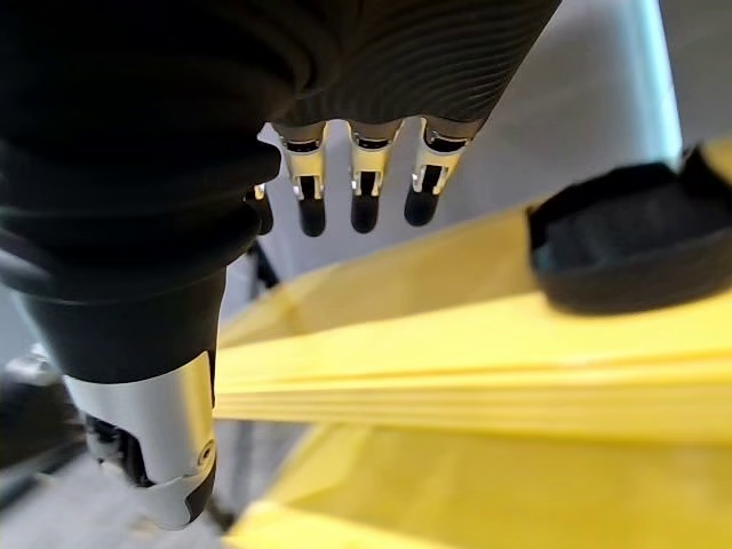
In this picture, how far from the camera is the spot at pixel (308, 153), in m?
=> 0.155 metres
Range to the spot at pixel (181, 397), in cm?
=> 7.3 centimetres
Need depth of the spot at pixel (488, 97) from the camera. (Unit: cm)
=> 9.0 centimetres
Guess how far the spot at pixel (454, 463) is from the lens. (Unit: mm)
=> 481 millimetres
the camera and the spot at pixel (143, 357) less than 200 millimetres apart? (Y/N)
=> Y
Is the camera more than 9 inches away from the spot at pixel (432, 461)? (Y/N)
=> Y
